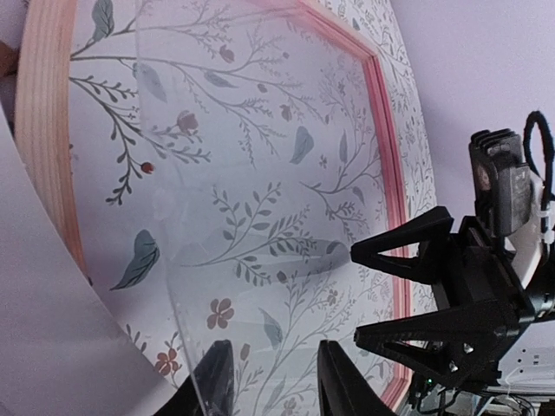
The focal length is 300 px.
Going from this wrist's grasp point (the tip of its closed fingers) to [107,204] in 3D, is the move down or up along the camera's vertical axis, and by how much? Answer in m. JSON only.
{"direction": "up", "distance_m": 0.051}

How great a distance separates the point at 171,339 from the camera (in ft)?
0.38

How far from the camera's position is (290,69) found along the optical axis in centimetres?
19.7

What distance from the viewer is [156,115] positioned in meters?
0.12

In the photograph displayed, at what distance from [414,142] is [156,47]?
42.6cm

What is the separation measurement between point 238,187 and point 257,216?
2.0 centimetres

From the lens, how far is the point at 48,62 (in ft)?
0.22

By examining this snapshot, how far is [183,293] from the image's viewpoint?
12.3cm

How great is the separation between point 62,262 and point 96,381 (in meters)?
0.05

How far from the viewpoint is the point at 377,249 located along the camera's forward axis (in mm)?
206

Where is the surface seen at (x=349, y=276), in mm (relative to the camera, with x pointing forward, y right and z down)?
(236, 62, 61)

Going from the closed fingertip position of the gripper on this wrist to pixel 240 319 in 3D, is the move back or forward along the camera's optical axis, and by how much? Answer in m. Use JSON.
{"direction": "forward", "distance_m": 0.052}

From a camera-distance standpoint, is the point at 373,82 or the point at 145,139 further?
the point at 373,82

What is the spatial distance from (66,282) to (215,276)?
7.0cm

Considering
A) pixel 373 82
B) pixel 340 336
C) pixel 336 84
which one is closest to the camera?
pixel 340 336

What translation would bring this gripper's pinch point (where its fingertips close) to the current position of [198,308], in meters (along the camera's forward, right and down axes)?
(0.034, -0.036, -0.004)

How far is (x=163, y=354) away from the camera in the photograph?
0.365 ft

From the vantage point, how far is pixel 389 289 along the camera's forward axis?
305 millimetres

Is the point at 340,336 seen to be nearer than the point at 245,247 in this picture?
No

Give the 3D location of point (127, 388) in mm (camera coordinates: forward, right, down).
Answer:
(96, -61, 77)

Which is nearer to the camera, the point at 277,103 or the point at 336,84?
the point at 277,103

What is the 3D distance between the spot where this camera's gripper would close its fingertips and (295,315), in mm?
89

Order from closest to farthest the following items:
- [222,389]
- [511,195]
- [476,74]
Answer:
1. [222,389]
2. [511,195]
3. [476,74]

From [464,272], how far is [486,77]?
51.8 cm

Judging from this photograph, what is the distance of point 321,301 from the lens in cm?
20.2

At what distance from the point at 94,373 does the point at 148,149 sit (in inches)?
3.74

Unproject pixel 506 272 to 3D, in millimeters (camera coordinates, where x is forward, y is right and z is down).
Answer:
(138, 140, 42)
